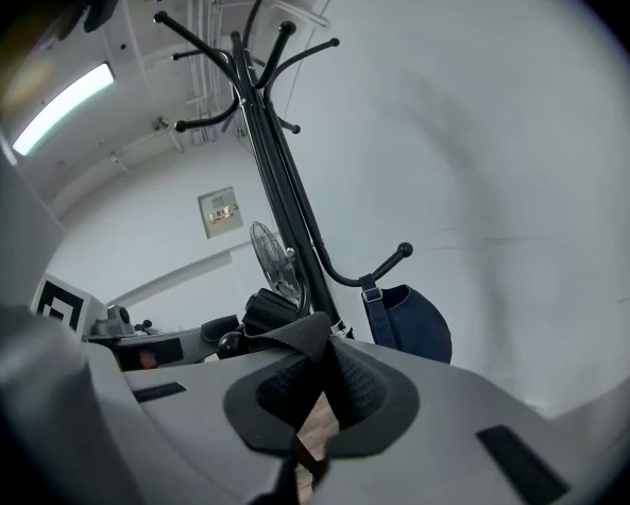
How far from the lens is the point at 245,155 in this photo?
2061 millimetres

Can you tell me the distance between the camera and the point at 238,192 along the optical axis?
200.2 centimetres

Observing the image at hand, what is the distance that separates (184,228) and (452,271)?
2.512 meters

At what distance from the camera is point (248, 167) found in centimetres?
206.0

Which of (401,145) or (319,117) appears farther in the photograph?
(319,117)

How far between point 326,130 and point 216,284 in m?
2.040

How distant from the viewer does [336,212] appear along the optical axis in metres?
0.899

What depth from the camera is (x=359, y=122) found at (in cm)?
51.8

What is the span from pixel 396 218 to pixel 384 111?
0.379m

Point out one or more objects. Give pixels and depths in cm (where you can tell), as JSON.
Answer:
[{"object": "black webbing strap", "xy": [298, 337]}, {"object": "dark blue backpack", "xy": [413, 322], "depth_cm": 16.3}]

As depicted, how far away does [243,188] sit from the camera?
2029 millimetres

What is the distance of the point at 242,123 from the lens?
1881mm

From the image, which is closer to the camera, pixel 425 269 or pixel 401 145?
pixel 401 145

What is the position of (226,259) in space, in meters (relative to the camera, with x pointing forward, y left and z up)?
(1.941, 1.132, -0.091)

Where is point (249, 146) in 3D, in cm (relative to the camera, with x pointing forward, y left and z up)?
(208.4, 99.5, 157.9)

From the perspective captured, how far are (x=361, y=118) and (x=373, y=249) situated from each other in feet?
1.810

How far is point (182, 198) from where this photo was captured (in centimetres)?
175.7

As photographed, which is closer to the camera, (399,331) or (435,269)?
(399,331)
